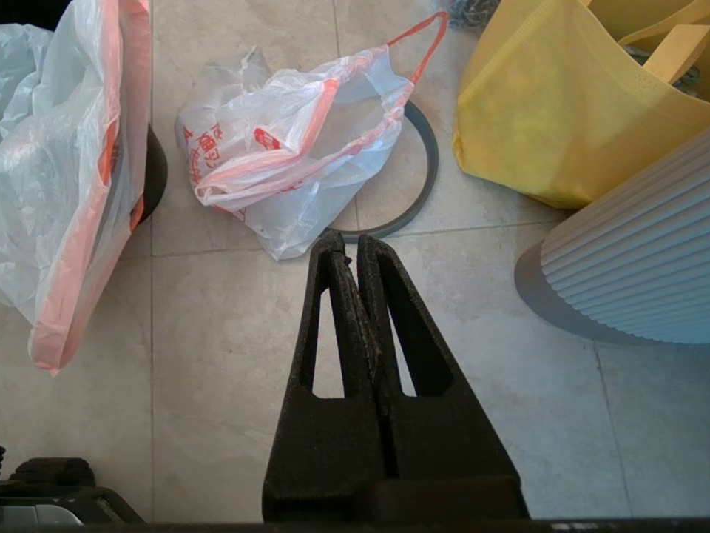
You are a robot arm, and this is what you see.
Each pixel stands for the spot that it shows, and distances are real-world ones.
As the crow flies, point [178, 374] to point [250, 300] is 14cm.
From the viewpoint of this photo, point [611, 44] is 42cm away.
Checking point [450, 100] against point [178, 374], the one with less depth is point [178, 374].
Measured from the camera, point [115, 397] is 61cm away.
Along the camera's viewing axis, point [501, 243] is 70cm out.
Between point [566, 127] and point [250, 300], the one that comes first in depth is point [566, 127].
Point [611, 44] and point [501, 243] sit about 32cm from each other.
